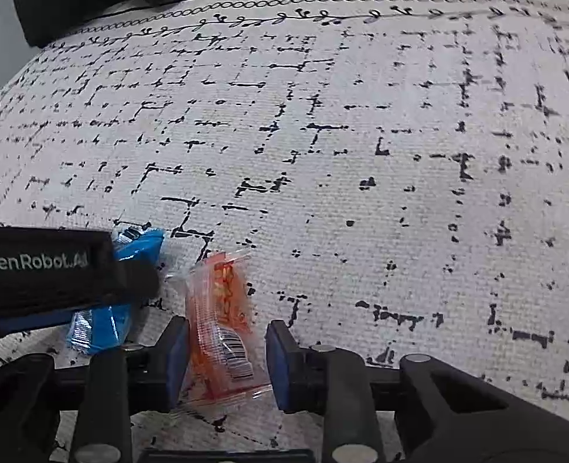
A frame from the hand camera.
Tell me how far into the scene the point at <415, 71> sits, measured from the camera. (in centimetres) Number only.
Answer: 23.5
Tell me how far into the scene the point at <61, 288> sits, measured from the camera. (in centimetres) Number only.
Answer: 10.5
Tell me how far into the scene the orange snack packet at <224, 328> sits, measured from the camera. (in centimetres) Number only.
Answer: 14.4
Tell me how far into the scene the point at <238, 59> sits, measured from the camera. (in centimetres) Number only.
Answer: 29.1
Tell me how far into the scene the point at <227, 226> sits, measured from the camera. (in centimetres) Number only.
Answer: 20.2
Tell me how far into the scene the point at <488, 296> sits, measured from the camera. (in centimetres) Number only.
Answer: 14.6
